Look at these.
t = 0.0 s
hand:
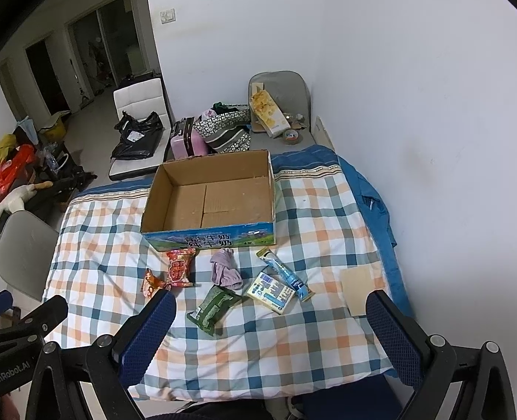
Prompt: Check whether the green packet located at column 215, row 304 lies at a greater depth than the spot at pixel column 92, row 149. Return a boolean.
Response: False

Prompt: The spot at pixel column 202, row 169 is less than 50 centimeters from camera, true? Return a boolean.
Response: False

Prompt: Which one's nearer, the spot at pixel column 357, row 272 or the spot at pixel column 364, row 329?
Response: spot at pixel column 364, row 329

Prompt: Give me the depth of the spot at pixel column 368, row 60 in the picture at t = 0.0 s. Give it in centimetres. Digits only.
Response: 59.9

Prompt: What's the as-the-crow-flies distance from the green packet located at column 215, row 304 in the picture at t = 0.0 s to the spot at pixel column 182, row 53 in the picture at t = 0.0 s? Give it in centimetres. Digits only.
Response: 143.4

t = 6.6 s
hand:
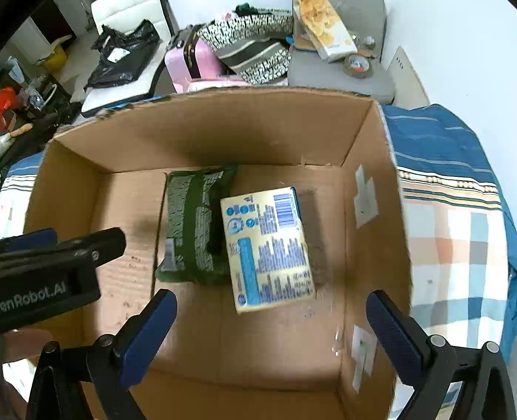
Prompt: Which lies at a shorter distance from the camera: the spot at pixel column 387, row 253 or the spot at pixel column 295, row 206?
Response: spot at pixel column 387, row 253

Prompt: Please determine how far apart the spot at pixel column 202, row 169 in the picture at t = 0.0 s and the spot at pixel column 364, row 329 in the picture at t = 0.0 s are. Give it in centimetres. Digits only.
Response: 64.2

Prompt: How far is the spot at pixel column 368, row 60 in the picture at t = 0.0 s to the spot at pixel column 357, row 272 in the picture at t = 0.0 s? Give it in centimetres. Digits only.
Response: 69.8

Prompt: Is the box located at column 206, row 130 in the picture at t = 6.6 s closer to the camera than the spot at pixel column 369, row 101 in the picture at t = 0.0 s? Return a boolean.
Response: True

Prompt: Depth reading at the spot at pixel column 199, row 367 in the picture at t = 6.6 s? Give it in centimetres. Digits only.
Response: 18.8

